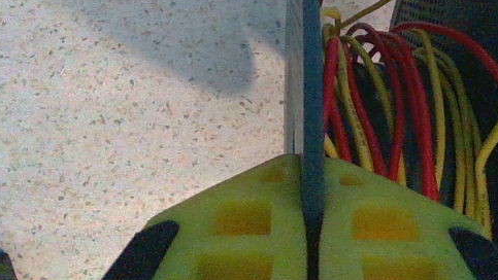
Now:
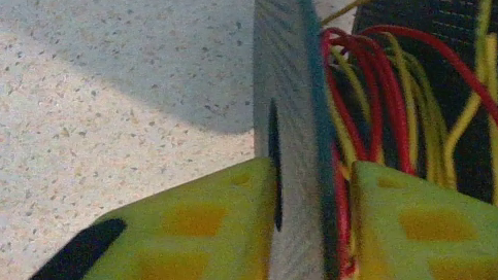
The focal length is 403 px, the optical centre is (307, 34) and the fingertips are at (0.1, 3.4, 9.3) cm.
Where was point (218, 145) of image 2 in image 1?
[249, 142]
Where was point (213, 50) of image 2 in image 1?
[251, 48]
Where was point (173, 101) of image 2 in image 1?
[209, 95]
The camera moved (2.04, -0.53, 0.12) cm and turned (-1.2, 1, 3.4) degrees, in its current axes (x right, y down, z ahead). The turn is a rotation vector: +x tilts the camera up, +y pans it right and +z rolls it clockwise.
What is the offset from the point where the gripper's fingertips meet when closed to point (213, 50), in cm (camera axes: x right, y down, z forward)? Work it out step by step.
Match in image 1: (251, 48)
Lens distortion: small
Corrected for the turn = (251, 48) rotated by (1.2, -1, -3.4) degrees = (245, 43)
Disparity in x = 245 - 213 = 32 px
Pixels from centre = 245 - 307 = -62 px
Depth = (focal length · move right - pixels from centre · move ahead) / disparity = (403 · 2.04 - (-62) · 0.12) / 32 = (822.12 - (-7.44)) / 32 = 829.56 / 32 = 25.9 cm
Right of the camera = (x - centre x) · depth / focal length = (213 - 307) · 25.9 / 403 = -6.0 cm
Down from the camera = (y - centre y) · depth / focal length = (50 - 34) · 25.9 / 403 = 1.0 cm
Offset = (right, down, depth) - fingertips = (-6.0, 1.0, 25.9) - (0.1, 3.4, 9.3) = (-6.1, -2.4, 16.6) cm
Between the fingers? no
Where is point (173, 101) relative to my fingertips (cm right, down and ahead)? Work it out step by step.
Match in image 1: (209, 95)
Lens distortion: small
Corrected for the turn = (209, 95) rotated by (1.2, -1, -3.4) degrees = (205, 93)
Disparity in x = 205 - 173 = 32 px
Pixels from centre = 205 - 307 = -102 px
Depth = (focal length · move right - pixels from centre · move ahead) / disparity = (403 · 2.04 - (-102) · 0.12) / 32 = (822.12 - (-12.24)) / 32 = 834.36 / 32 = 26.1 cm
Right of the camera = (x - centre x) · depth / focal length = (173 - 307) · 26.1 / 403 = -8.7 cm
Down from the camera = (y - centre y) · depth / focal length = (101 - 34) · 26.1 / 403 = 4.3 cm
Offset = (right, down, depth) - fingertips = (-8.7, 4.3, 26.1) - (0.1, 3.4, 9.3) = (-8.8, 0.9, 16.8) cm
Between the fingers? no
